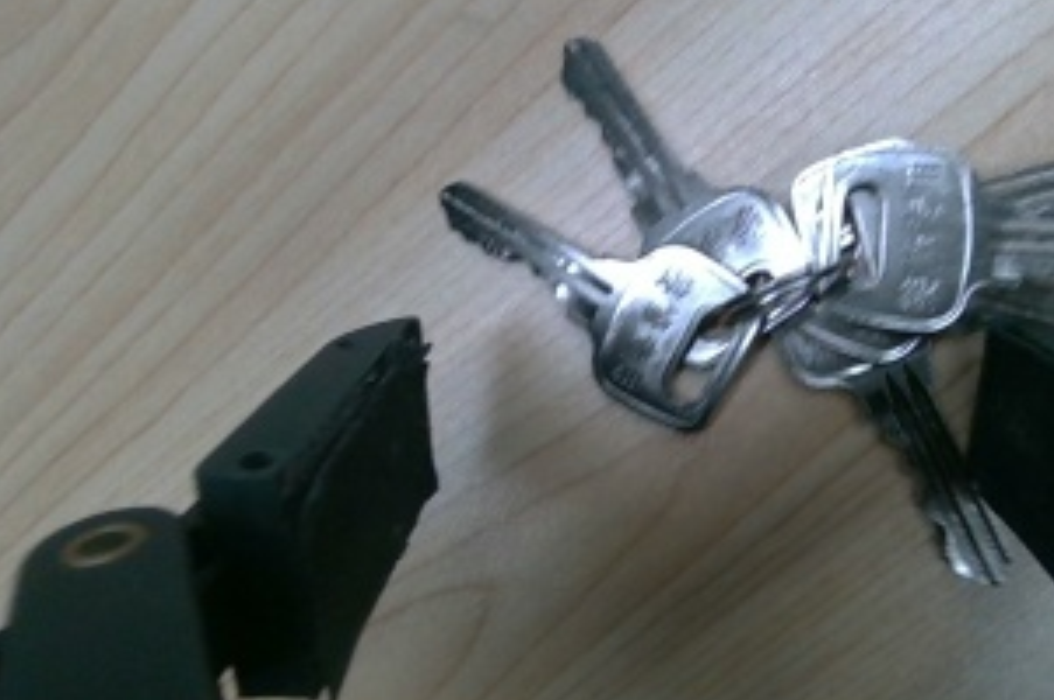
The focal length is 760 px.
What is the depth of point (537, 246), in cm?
11.1
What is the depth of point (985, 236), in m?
0.10
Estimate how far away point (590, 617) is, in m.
0.11
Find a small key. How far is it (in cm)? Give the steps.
Position in the image: (646, 302)
Edge pixels: (450, 223), (741, 368)
Size in the image = √((741 − 450)² + (368 − 223)²) = 325 px
Physical size ≈ 4.8 cm
Distance from the camera = focal length × physical size / size in the image = 760 × 4.8 / 325 = 11.2 cm
